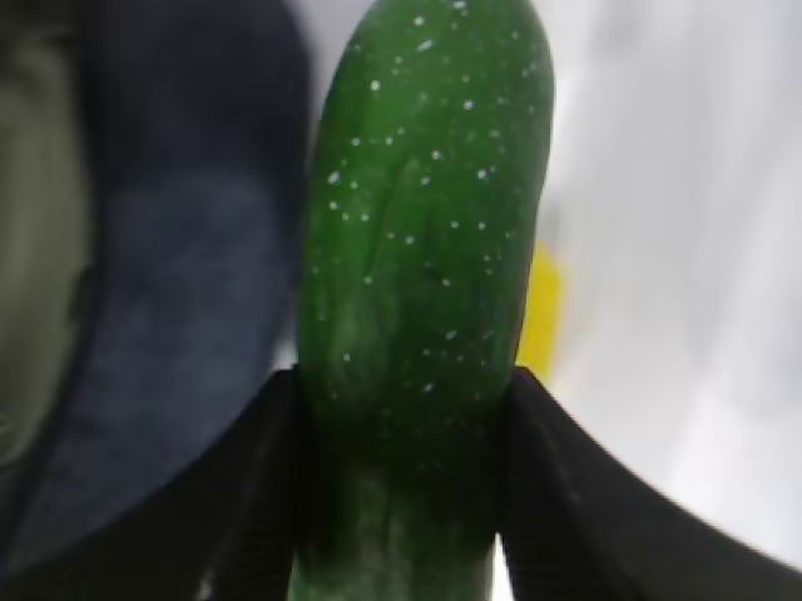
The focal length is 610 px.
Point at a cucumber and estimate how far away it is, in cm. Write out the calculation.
Location: (426, 287)
Opposite edges: (300, 285), (523, 315)
Apparent size = sqrt((523 - 300)^2 + (315 - 285)^2) = 225 px
Actual size: about 3.8 cm
Depth = focal length * actual size / apparent size = 610 * 3.8 / 225 = 10.3 cm
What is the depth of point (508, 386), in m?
0.104
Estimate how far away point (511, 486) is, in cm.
9.9
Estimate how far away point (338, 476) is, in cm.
10.2
